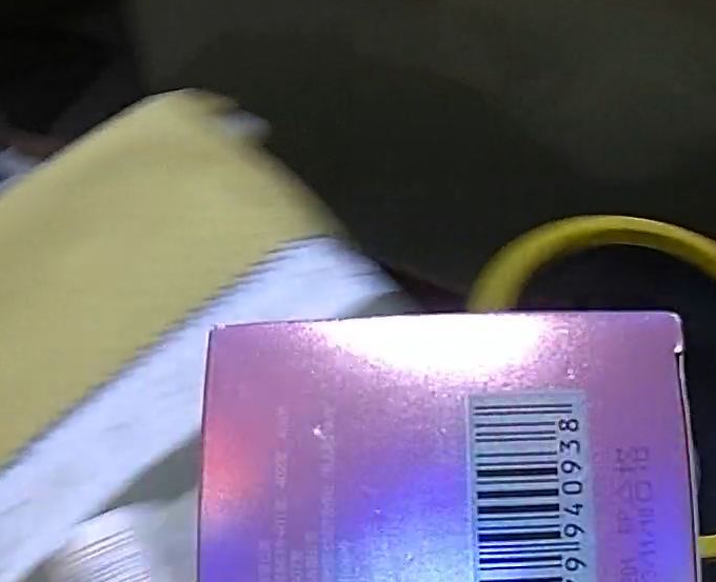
What's the depth of the pink iridescent carton seen at (349, 549) in this frame? Say it as you would aloud. eight centimetres
depth check: the surface at (383, 108) vs the surface at (289, 461), which is farther the surface at (383, 108)
Quick one: depth of the surface at (639, 155)? Say it as you would aloud. seventy-five centimetres
Out of the surface at (584, 368) and the surface at (660, 32), which is closer in? the surface at (584, 368)
What distance is there between the surface at (584, 368) and the pink iridescent carton seen at (349, 549)? Say it as you would aloud. four centimetres
Camera distance of the surface at (310, 97)? Say it as you would aloud. ninety-five centimetres
Judge whether the surface at (444, 507) lies more than 20 centimetres away from the camera. Write 1 for yes and 0 for no. 0
The surface at (383, 108) from the surface at (639, 155), distance? Say it as you would aloud. thirty-six centimetres
